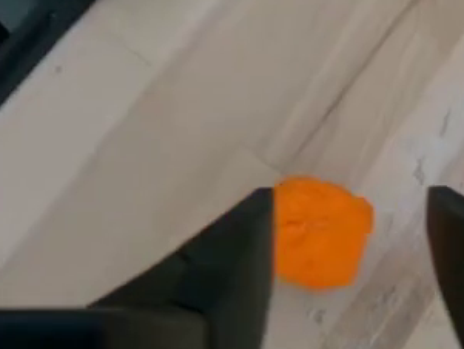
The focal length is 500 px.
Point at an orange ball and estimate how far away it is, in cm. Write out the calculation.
Position in the image: (322, 233)
Opposite edges: (323, 181), (323, 289)
Size in pixels = 289 - 181 = 108 px
True size ≈ 3.6 cm
Depth = focal length × true size / size in pixels = 500 × 3.6 / 108 = 16.7 cm
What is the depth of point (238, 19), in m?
0.216
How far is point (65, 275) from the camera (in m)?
0.191
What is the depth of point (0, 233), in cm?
19.6
